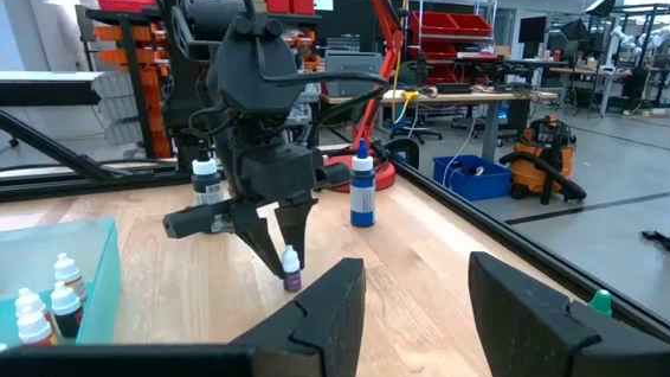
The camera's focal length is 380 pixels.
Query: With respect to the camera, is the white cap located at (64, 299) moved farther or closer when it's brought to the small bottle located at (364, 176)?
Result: farther
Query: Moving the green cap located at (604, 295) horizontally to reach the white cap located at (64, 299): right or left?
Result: left
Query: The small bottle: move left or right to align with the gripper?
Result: right
